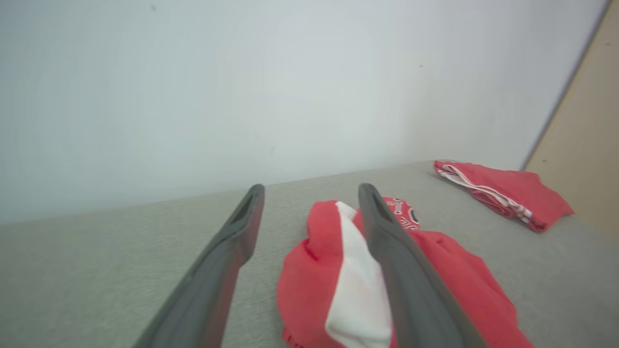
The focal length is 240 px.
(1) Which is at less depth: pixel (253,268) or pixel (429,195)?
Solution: pixel (253,268)
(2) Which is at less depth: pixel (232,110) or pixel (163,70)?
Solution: pixel (163,70)
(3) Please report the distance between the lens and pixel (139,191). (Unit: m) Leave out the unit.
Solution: 0.436
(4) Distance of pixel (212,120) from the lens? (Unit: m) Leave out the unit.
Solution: 0.430
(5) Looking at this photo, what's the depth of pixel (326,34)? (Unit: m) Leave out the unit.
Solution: 0.435
